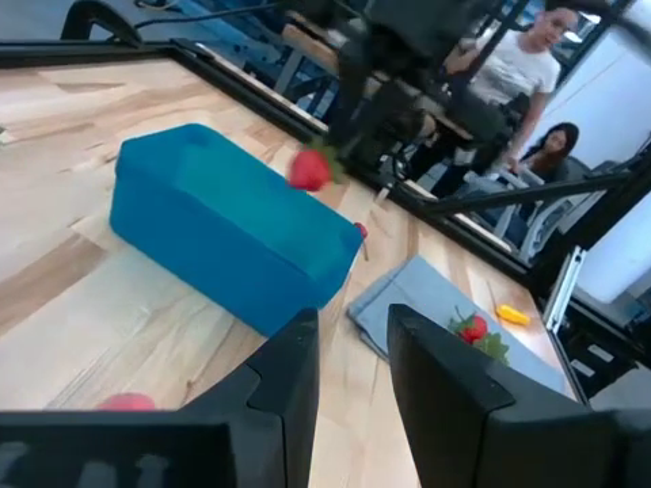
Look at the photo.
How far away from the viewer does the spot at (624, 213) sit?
69.8cm

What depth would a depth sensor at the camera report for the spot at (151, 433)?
3.4cm

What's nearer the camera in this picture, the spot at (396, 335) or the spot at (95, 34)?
the spot at (396, 335)

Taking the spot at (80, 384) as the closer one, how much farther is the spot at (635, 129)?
381.3cm

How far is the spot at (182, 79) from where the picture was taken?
65.8cm

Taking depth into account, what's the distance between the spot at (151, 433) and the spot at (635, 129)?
500.4cm

